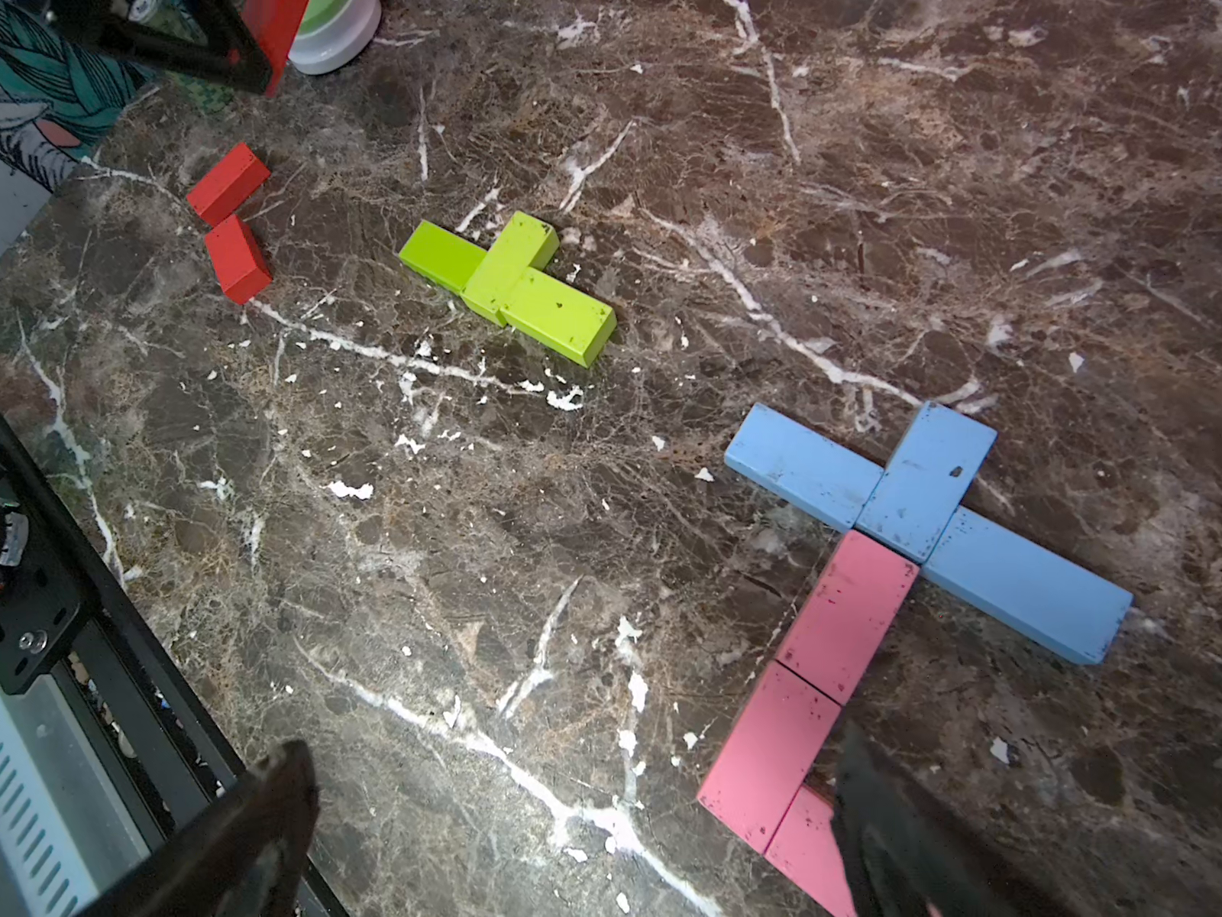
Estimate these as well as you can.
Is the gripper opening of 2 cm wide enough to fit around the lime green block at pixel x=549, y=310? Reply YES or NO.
NO

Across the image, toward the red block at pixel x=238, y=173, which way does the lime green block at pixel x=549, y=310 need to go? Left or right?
left

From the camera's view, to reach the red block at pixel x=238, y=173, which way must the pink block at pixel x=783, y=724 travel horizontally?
left

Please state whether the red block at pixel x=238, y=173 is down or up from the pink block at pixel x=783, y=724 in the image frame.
up

